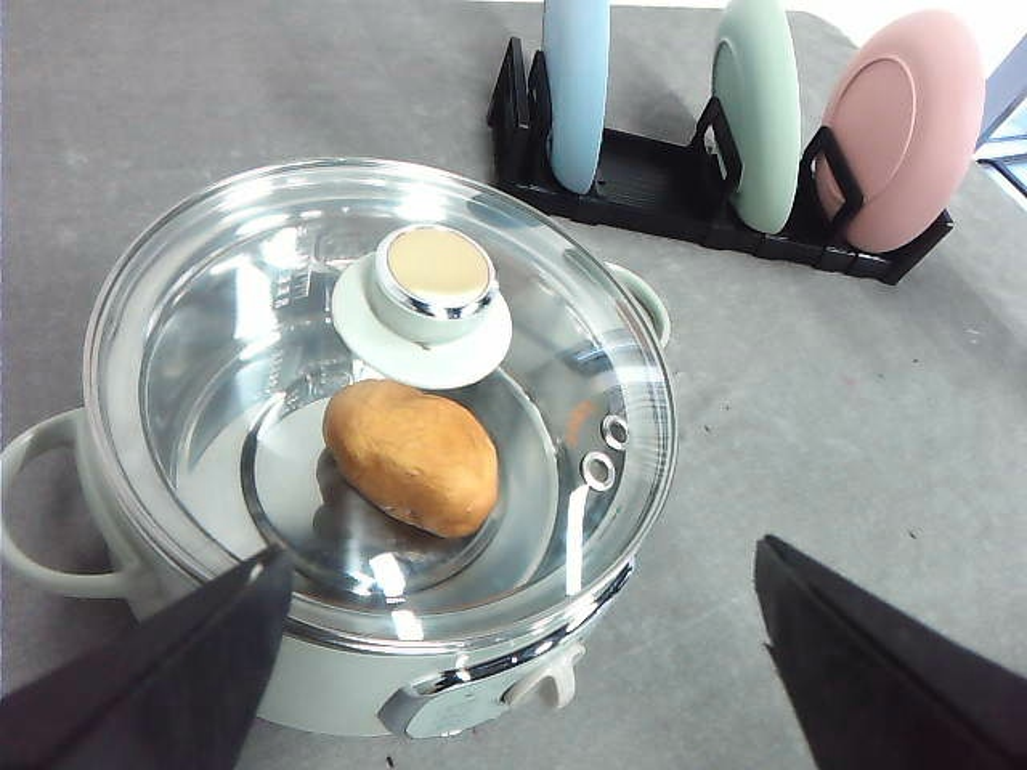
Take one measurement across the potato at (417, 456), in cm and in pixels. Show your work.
Physical size ≈ 8.7 cm
Edges: (325, 420), (496, 488)
Size in pixels = √((496 − 325)² + (488 − 420)²) = 184 px
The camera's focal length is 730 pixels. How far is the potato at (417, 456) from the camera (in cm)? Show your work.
Depth = focal length × physical size / size in pixels = 730 × 8.7 / 184 = 34.5 cm
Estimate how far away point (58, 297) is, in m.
0.436
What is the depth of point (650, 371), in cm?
35.2
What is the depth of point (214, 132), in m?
0.556
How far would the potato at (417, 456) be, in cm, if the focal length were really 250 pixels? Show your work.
Depth = focal length × physical size / size in pixels = 250 × 8.7 / 184 = 11.8 cm
